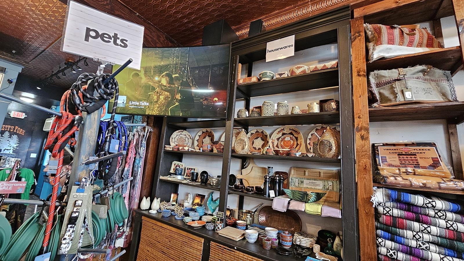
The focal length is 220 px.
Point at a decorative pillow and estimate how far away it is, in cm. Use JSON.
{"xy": [398, 40], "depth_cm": 139.0}
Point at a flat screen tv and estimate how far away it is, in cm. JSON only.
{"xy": [177, 83], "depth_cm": 201.8}
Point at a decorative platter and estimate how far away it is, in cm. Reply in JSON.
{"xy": [279, 220], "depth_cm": 172.2}
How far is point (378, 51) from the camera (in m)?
1.363
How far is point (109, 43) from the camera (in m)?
1.052
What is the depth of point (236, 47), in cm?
195.4
